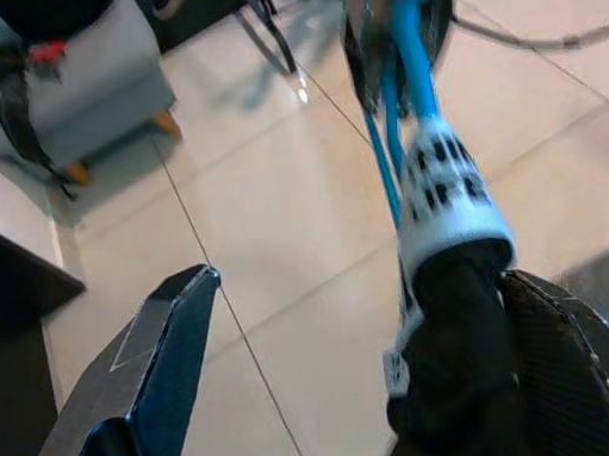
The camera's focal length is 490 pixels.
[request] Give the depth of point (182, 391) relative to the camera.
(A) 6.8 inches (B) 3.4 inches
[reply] B
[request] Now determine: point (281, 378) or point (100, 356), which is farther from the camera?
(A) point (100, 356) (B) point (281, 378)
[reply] B
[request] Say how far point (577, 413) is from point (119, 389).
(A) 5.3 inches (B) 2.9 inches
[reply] B
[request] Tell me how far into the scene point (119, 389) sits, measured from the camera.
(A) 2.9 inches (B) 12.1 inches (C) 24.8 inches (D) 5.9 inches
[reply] A
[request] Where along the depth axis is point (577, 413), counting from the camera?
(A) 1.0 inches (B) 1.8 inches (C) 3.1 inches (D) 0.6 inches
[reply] C
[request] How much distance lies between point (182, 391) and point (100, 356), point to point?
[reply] 0.6 inches.
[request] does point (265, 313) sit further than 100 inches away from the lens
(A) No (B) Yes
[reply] A
